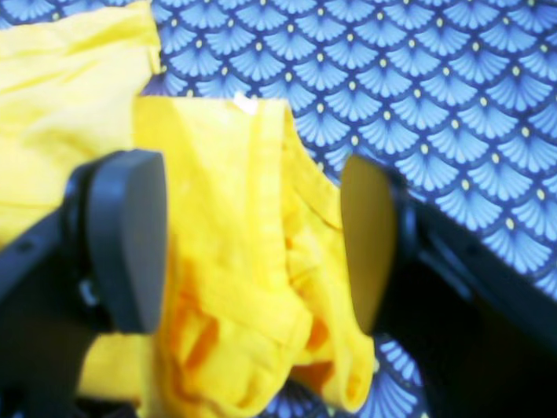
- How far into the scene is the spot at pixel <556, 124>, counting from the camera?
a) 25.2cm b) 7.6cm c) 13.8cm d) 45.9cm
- a
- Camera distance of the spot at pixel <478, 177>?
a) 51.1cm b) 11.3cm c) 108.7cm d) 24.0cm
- d
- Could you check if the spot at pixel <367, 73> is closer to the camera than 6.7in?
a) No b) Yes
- a
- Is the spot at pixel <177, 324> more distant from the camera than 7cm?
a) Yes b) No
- a
